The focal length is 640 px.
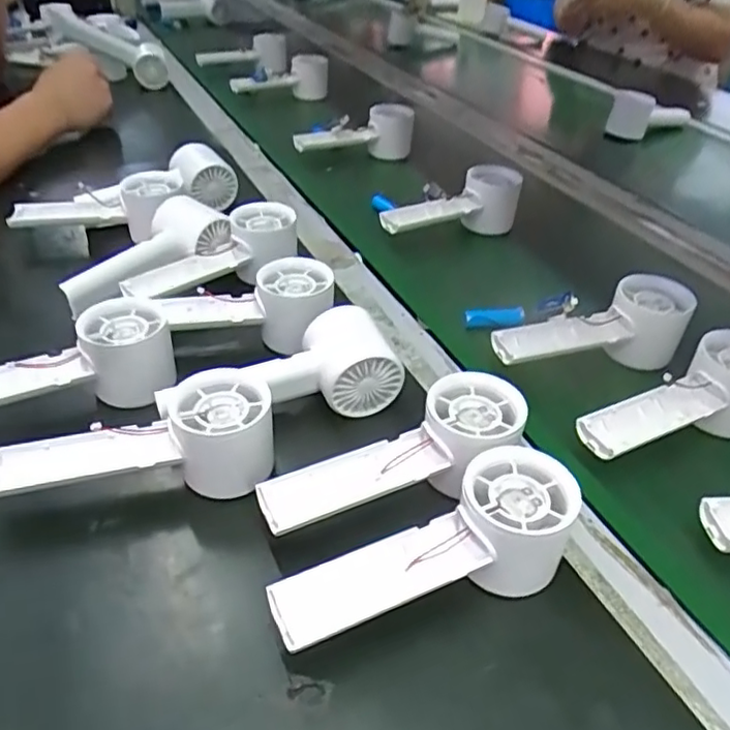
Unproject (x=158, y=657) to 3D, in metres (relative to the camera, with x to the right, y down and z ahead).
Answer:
(-0.097, 0.137, 0.301)

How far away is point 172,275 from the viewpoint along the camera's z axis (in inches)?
20.82

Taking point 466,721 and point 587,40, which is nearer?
point 466,721

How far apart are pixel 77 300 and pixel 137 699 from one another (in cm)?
33.4

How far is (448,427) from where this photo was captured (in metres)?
0.36

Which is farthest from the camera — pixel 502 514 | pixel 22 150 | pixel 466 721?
pixel 22 150

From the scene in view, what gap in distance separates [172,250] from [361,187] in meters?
0.39

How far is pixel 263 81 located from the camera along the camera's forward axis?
1.03 meters

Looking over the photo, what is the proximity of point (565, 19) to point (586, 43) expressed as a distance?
0.09m

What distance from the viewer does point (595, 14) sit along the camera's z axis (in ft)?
4.74

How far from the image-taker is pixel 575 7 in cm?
144.3

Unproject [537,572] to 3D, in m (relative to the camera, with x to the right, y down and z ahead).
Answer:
(0.088, 0.106, 0.329)

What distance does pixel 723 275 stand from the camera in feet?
2.07

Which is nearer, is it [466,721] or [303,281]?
[466,721]

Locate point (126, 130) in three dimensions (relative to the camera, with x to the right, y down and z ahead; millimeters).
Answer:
(-385, -378, 1035)

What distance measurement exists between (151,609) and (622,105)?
939mm

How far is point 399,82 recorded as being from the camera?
3.514ft

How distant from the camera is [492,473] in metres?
0.34

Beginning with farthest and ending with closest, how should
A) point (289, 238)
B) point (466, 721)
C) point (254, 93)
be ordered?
point (254, 93)
point (289, 238)
point (466, 721)

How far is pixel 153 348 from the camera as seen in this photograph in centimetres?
41.2

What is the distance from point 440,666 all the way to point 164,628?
134 millimetres

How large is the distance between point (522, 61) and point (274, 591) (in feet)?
5.47

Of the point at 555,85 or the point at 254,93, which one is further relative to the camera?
the point at 555,85
